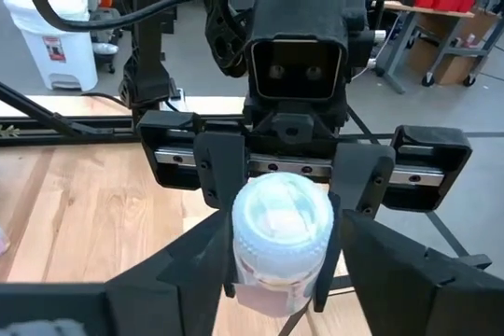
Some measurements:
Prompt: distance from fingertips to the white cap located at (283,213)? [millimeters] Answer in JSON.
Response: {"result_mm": 17}

